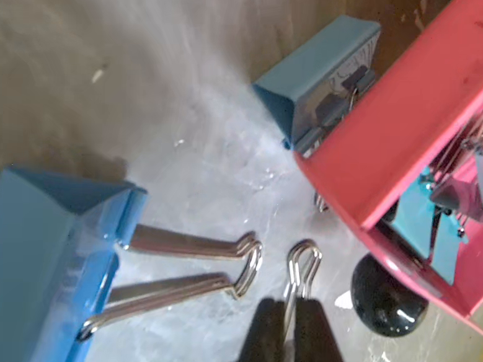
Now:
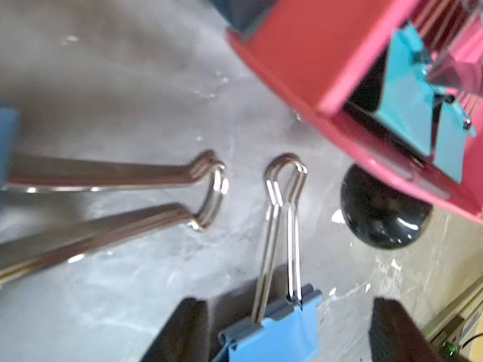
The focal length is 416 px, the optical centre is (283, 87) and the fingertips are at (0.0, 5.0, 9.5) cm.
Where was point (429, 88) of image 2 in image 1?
[432, 203]
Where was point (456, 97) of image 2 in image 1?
[453, 211]
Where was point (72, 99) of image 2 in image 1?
[172, 184]
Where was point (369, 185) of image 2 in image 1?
[377, 276]
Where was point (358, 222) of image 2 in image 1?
[364, 308]
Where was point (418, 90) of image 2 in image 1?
[423, 203]
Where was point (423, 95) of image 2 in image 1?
[426, 207]
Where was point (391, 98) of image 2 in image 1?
[402, 210]
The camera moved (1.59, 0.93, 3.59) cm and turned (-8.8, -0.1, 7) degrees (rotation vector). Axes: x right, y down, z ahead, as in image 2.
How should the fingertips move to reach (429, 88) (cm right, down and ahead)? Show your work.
Match in image 1: (432, 203)
Lens distortion: small, but non-square pixels can throw off triangulation
Depth by eye ~ 13.9 cm
Right of the camera = (x - centre x) * depth / focal length = (429 - 283) * 13.9 / 416 = 4.9 cm
Down from the camera = (y - centre y) * depth / focal length = (88 - 87) * 13.9 / 416 = 0.0 cm
From the fingertips = (right, down, depth) - fingertips = (4.9, 0.0, 13.9) - (0.0, 5.0, 9.5) = (4.9, -5.0, 4.4) cm
Between the fingers? no
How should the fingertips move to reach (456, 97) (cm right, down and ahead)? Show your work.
Match in image 1: (453, 211)
Lens distortion: small, but non-square pixels can throw off triangulation
Depth by eye ~ 15.3 cm
Right of the camera = (x - centre x) * depth / focal length = (456 - 283) * 15.3 / 416 = 6.4 cm
Down from the camera = (y - centre y) * depth / focal length = (97 - 87) * 15.3 / 416 = 0.4 cm
From the fingertips = (right, down, depth) - fingertips = (6.4, 0.4, 15.3) - (0.0, 5.0, 9.5) = (6.4, -4.6, 5.8) cm
Between the fingers? no
